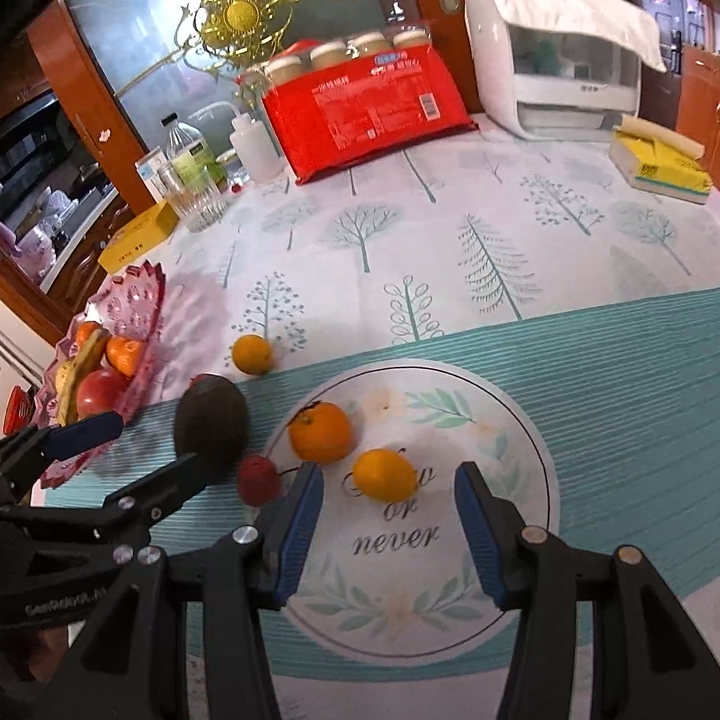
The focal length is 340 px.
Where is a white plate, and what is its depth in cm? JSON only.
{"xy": [388, 591], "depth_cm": 17.3}
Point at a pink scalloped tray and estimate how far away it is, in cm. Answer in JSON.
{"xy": [127, 306], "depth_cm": 32.9}
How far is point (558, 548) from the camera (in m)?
0.070
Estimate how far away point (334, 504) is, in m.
0.207
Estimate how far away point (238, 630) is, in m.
0.047
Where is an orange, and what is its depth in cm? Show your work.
Position in the image: (320, 431)
Endpoints: (292, 448), (348, 420)
Apparent size = √((348 - 292)² + (448 - 420)²) = 63 px
Actual size ≈ 4.0 cm
Distance = focal length × actual size / apparent size = 340 × 4.0 / 63 = 21.6 cm
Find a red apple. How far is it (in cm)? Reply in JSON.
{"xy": [102, 386], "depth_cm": 23.8}
